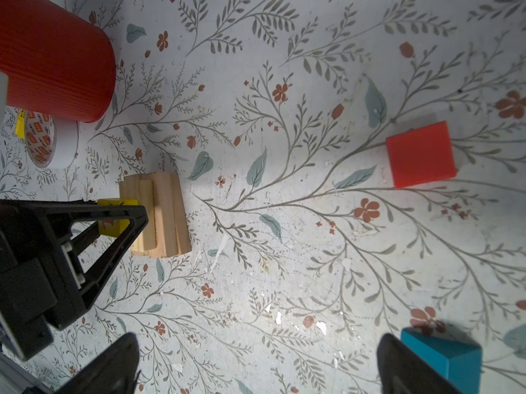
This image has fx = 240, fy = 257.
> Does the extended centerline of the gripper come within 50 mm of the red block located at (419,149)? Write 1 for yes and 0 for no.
0
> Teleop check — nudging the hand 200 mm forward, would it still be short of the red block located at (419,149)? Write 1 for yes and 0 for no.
0
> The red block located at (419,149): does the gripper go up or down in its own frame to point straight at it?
Move up.
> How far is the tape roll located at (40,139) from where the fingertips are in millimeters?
The gap is 434 mm.
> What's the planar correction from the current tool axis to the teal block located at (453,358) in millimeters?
I'd say 112 mm right and 45 mm down.
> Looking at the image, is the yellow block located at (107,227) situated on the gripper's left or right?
The answer is left.
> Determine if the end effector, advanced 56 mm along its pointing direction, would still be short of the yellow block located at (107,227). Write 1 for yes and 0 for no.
1
